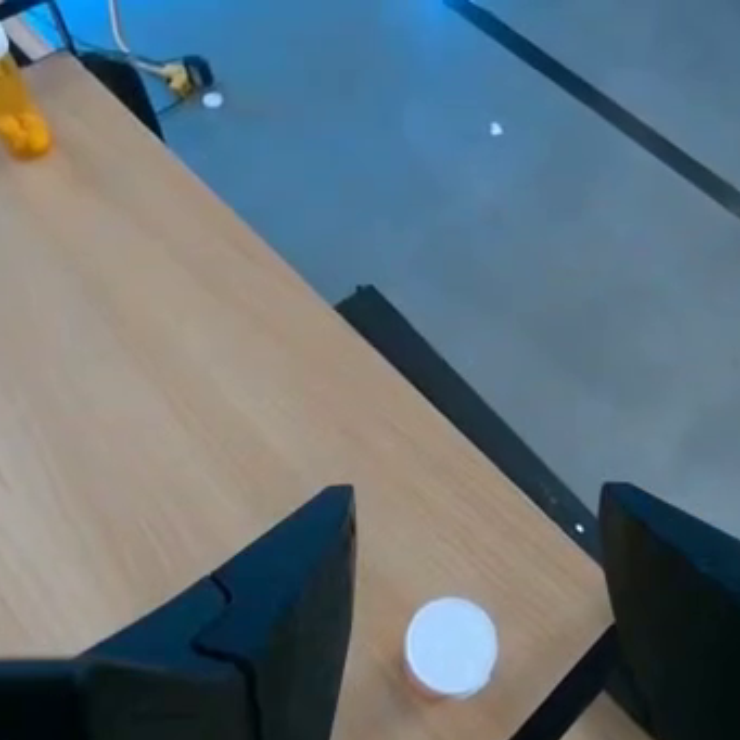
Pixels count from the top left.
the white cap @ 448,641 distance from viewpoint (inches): 7.8
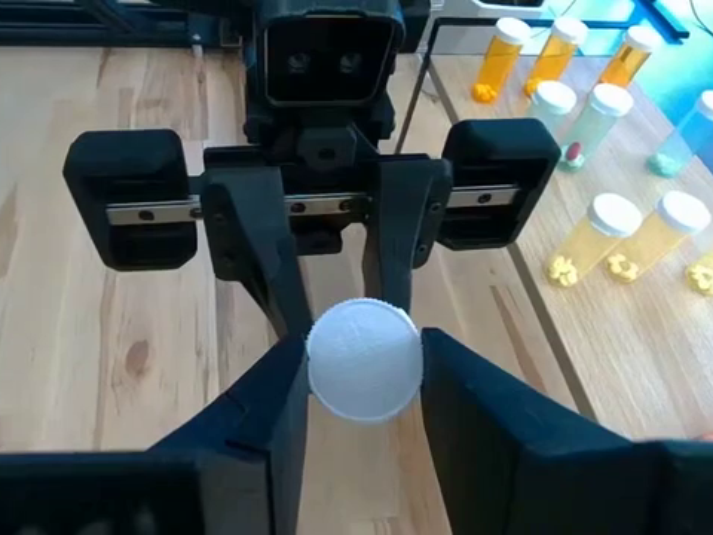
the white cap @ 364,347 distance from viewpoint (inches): 4.0
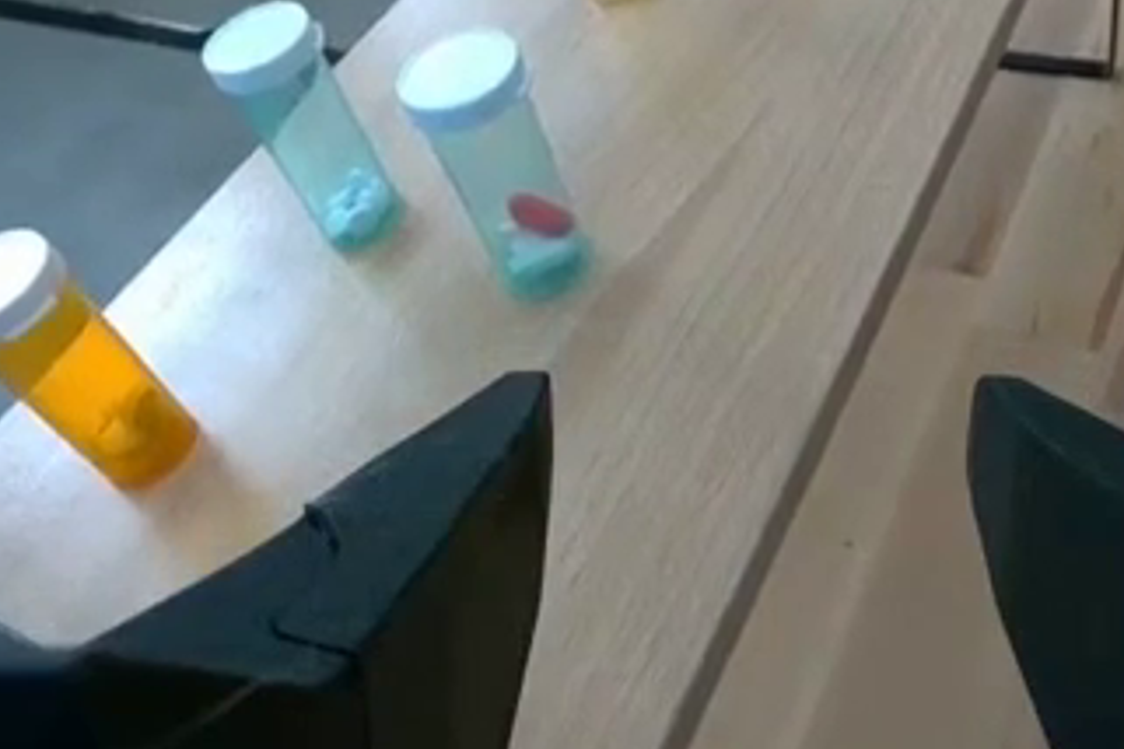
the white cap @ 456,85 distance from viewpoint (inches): 9.1
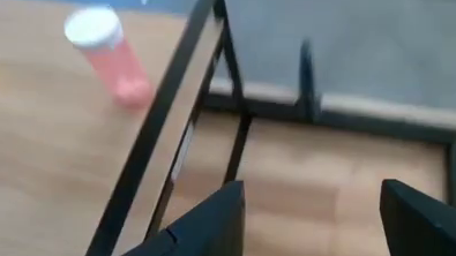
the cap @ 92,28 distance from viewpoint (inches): 7.4
